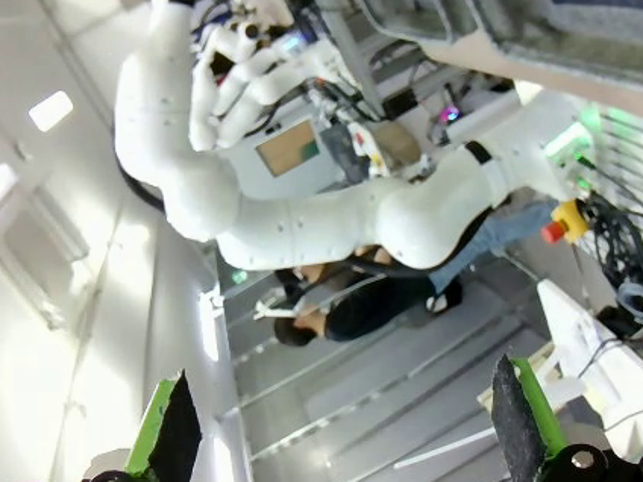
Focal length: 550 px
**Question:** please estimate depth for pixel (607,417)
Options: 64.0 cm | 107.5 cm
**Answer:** 107.5 cm

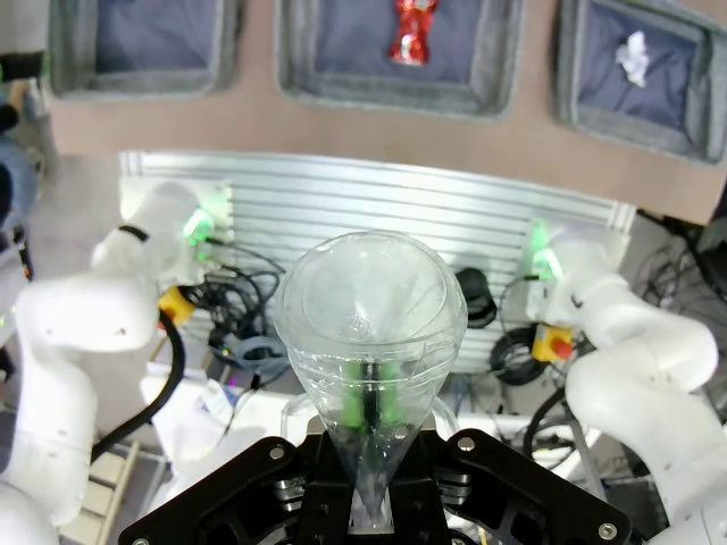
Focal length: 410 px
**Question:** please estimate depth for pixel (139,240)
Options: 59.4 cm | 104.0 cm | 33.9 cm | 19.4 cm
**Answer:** 59.4 cm

